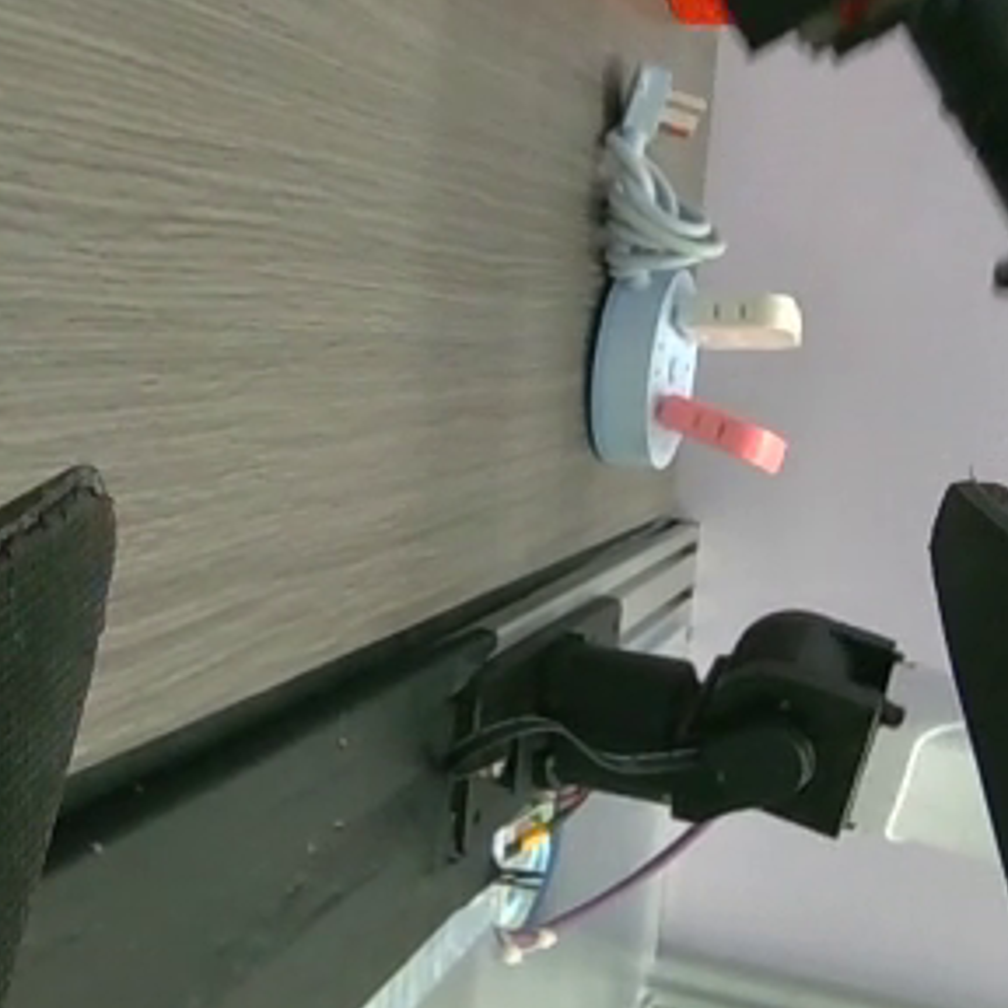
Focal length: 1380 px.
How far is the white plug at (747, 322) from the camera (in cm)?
65.6
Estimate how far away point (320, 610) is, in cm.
41.3
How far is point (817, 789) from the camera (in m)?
0.538
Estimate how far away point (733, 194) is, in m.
0.894
